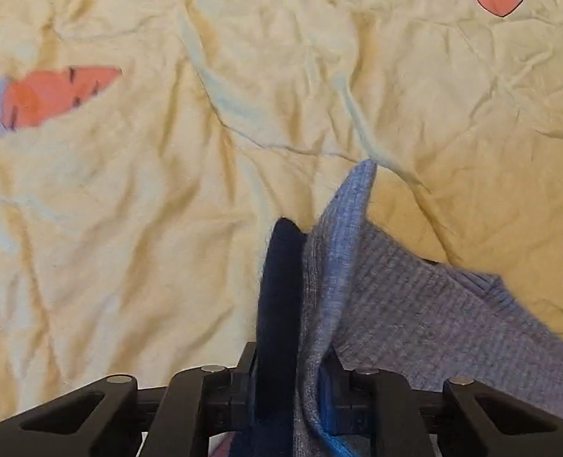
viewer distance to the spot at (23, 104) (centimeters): 23
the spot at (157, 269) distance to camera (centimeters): 19
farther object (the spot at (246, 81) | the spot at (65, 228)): spot at (246, 81)
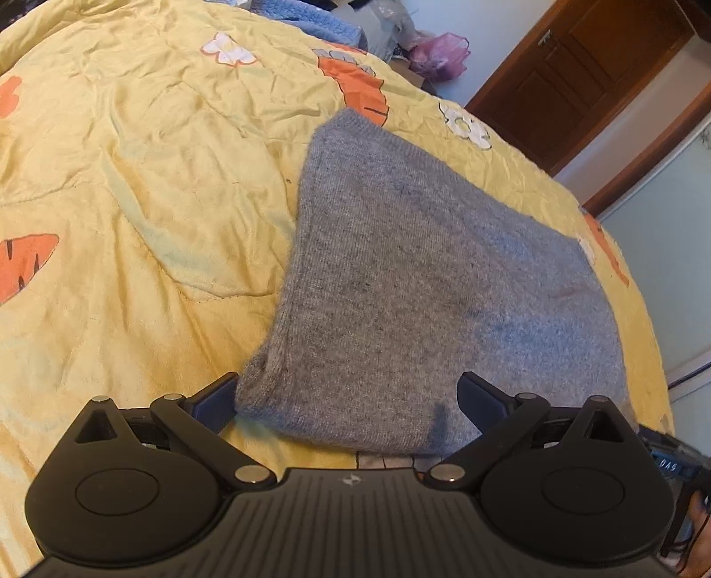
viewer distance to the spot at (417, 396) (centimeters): 17
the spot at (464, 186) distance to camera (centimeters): 32
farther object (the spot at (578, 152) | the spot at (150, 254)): spot at (578, 152)
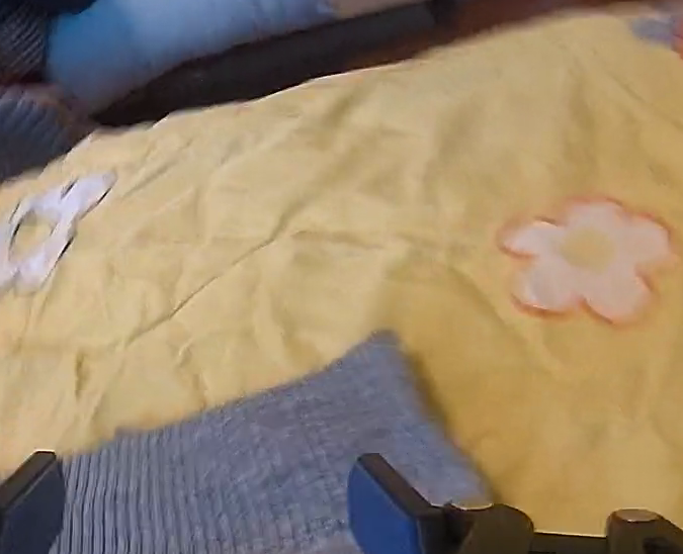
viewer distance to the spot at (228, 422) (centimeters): 25
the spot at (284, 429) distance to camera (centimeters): 24
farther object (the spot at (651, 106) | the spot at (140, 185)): spot at (140, 185)
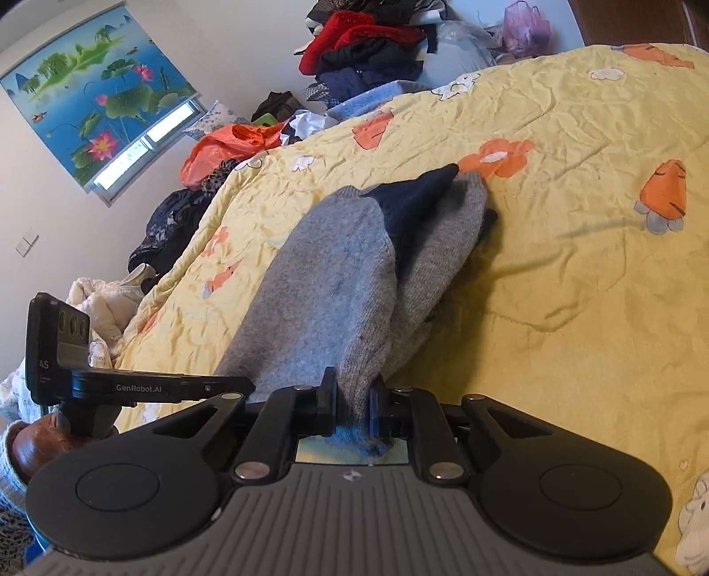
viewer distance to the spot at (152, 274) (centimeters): 81
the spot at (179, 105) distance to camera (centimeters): 202
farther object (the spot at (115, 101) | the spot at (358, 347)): spot at (115, 101)
